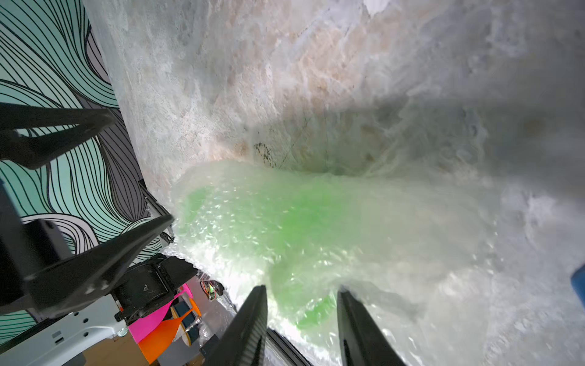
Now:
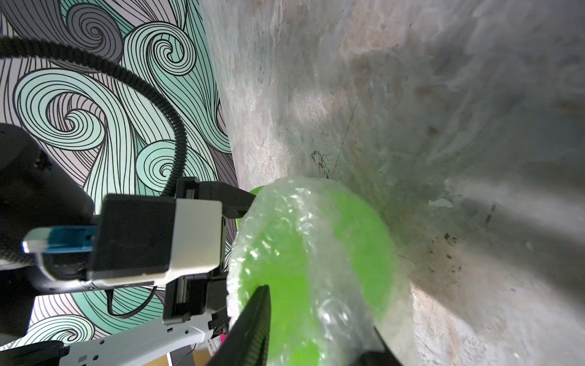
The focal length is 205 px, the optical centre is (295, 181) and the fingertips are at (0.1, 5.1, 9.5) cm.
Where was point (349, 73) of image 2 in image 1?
[306, 88]
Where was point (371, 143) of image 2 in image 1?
[321, 152]
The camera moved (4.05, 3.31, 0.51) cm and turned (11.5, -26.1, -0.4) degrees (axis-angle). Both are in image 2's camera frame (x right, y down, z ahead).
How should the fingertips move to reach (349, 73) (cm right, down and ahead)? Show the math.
In image 1: (306, 88)
Lens distortion: small
Corrected for the turn = (306, 88) rotated by (-11.5, 26.1, 0.4) degrees = (406, 126)
Shift in x = 406 - 349 = 57 px
Pixels from centre = 406 - 295 = 111 px
Depth = (focal length * move right - pixels from centre * move ahead) / shift = (205 * 4.05 - 111 * 0.51) / 57 = (830.25 - 56.61) / 57 = 773.64 / 57 = 13.6 cm
Right of the camera ~ 3.5 cm
Down from the camera ~ -6.7 cm
From the fingertips = (right, down, depth) - fingertips = (3.5, -6.7, 13.6) - (0.1, 5.1, 9.5) = (3.4, -11.8, 4.1) cm
Would the fingertips close on that exact spot? no
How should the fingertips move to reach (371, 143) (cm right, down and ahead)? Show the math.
In image 1: (321, 152)
Lens distortion: small
Corrected for the turn = (321, 152) rotated by (-11.5, 26.1, 0.4) degrees = (429, 193)
Shift in x = 429 - 371 = 58 px
Pixels from centre = 429 - 295 = 134 px
Depth = (focal length * move right - pixels from centre * move ahead) / shift = (205 * 4.05 - 134 * 0.51) / 58 = (830.25 - 68.34) / 58 = 761.91 / 58 = 13.1 cm
Right of the camera = (x - centre x) * depth / focal length = (371 - 295) * 13.1 / 205 = 4.9 cm
Down from the camera = (y - centre y) * depth / focal length = (143 - 181) * 13.1 / 205 = -2.4 cm
From the fingertips = (right, down, depth) - fingertips = (4.9, -2.4, 13.1) - (0.1, 5.1, 9.5) = (4.8, -7.5, 3.6) cm
Would the fingertips close on that exact spot? no
